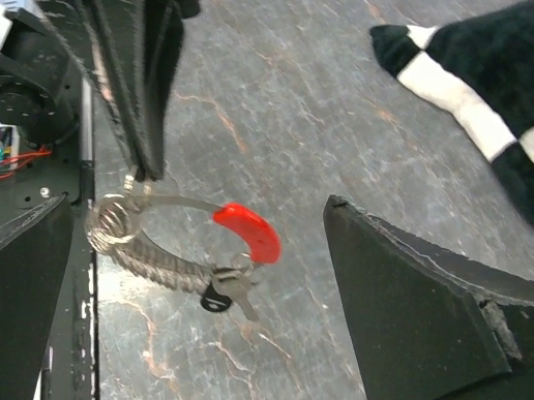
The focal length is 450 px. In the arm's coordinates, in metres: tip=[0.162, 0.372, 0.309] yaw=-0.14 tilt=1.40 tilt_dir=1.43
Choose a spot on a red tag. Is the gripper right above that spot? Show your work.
Red tag: at (233, 216)
Spot straight below the gripper: (208, 332)
Gap right in the picture ~ 0.015 m
Gap up in the picture ~ 0.018 m
Picture right, in the arm's axes = (cos(yaw), sin(yaw)) = (cos(-0.14), sin(-0.14)) = (0.990, -0.140)
Picture up, in the arm's axes = (-sin(yaw), cos(yaw)) = (0.140, 0.990)
Move = gap right * picture right + gap up * picture up = 0.015 * (0.990, -0.140) + 0.018 * (0.140, 0.990) = (0.017, 0.016) m
New position = tip + move = (0.162, 0.372) + (0.017, 0.016) = (0.179, 0.388) m
Length of the move = sqrt(0.017**2 + 0.016**2) = 0.023 m
Lined up (within 0.02 m)? 0.023 >= 0.02, so no
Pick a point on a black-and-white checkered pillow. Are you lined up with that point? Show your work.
Black-and-white checkered pillow: at (529, 68)
Spot straight below the gripper: (208, 332)
Gap right in the picture ~ 0.295 m
Gap up in the picture ~ 0.207 m
Picture right, in the arm's axes = (cos(yaw), sin(yaw)) = (cos(-0.14), sin(-0.14)) = (0.990, -0.140)
Picture up, in the arm's axes = (-sin(yaw), cos(yaw)) = (0.140, 0.990)
Move = gap right * picture right + gap up * picture up = 0.295 * (0.990, -0.140) + 0.207 * (0.140, 0.990) = (0.321, 0.164) m
New position = tip + move = (0.162, 0.372) + (0.321, 0.164) = (0.483, 0.536) m
Length of the move = sqrt(0.321**2 + 0.164**2) = 0.360 m
Lined up (within 0.02 m)? 0.360 >= 0.02, so no
